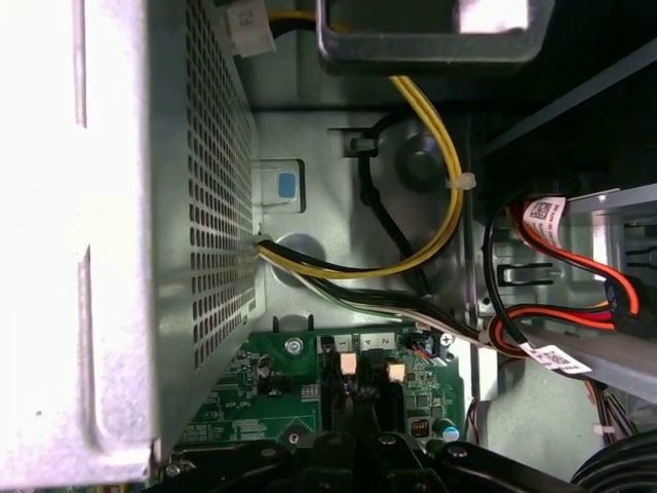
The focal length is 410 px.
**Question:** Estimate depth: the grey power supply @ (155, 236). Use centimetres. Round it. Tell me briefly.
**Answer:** Approximately 5 centimetres.

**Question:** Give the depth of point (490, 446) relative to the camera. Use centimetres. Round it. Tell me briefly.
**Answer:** Roughly 21 centimetres.

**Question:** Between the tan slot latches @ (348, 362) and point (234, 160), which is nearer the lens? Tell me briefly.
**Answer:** Point (234, 160) is closer to the camera.

